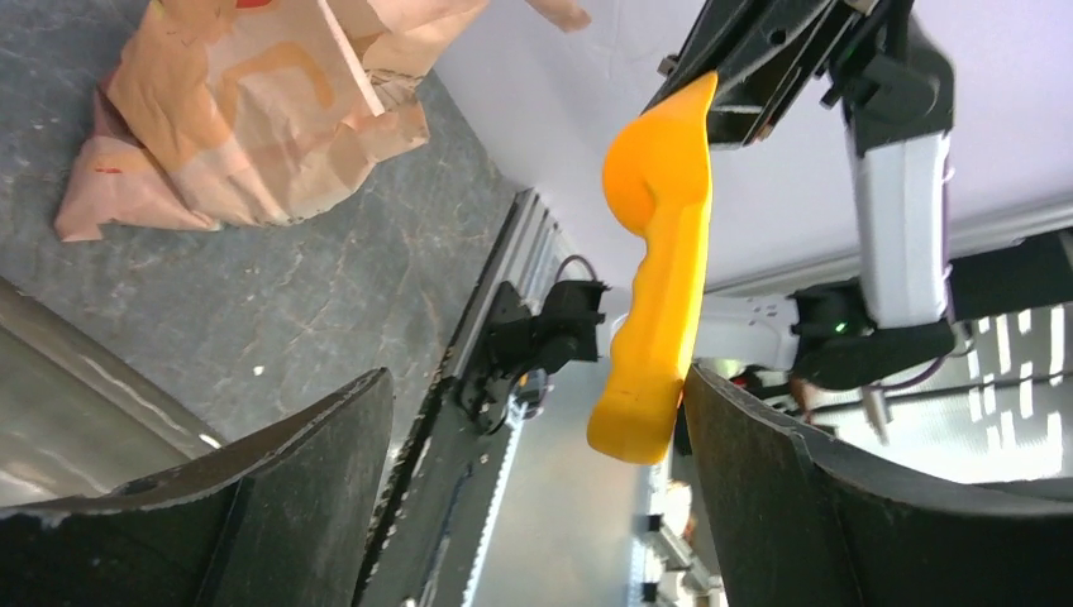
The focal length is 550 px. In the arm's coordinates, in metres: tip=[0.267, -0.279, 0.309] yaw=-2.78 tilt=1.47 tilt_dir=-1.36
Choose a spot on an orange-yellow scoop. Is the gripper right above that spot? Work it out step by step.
Orange-yellow scoop: pixel (657, 167)
Spot straight below the gripper: (84, 489)
Offset right in the image ≈ 0.051 m
Offset up in the image ≈ 0.101 m
Image right, in the arm's axes = (cos(yaw), sin(yaw)) = (cos(-2.78), sin(-2.78)) = (-0.935, -0.354)
Image up, in the arm's axes = (-sin(yaw), cos(yaw)) = (0.354, -0.935)
Move = offset right * image right + offset up * image up = 0.051 * (-0.935, -0.354) + 0.101 * (0.354, -0.935) = (-0.012, -0.112) m
Goal = tip + move = (0.267, -0.279) + (-0.012, -0.112) = (0.255, -0.391) m
Length of the move = sqrt((-0.012)^2 + (-0.112)^2) = 0.113 m
Lined up (within 0.02 m)? 0.113 >= 0.02, so no
